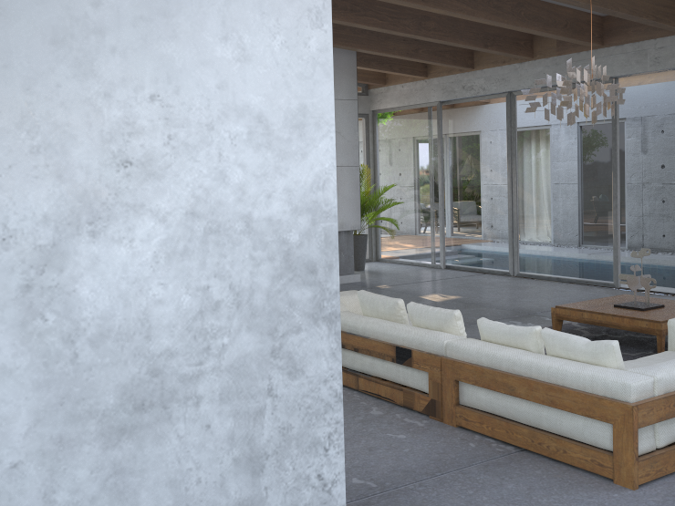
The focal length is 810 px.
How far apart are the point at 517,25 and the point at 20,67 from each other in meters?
8.74

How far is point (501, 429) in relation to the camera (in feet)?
15.5

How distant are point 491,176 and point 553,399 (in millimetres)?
8303

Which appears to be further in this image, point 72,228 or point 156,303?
point 156,303

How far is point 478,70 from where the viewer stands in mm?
12182

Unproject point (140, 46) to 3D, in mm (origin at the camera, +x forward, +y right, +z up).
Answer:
(1571, -387, 406)

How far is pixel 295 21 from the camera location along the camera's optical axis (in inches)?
69.5

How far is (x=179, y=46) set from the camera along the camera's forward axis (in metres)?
1.62

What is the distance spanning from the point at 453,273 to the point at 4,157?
11.5 m

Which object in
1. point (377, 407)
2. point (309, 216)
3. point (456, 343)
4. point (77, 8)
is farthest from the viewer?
point (377, 407)

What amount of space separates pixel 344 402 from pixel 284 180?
408 cm

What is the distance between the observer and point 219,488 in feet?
5.68

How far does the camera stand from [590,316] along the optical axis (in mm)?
6992

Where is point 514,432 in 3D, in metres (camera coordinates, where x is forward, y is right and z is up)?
(4.65, 1.00, -1.02)

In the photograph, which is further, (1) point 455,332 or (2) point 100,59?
(1) point 455,332

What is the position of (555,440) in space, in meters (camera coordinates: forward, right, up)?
(4.40, 1.17, -1.00)

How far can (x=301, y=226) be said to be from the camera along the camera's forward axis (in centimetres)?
181

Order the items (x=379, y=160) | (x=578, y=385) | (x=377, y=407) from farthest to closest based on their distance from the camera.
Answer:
(x=379, y=160) > (x=377, y=407) > (x=578, y=385)

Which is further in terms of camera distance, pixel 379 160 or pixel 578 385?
pixel 379 160

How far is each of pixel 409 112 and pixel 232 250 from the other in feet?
40.4

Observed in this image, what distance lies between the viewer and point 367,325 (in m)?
5.83

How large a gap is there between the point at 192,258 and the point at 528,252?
35.0 feet

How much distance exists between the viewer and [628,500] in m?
3.90
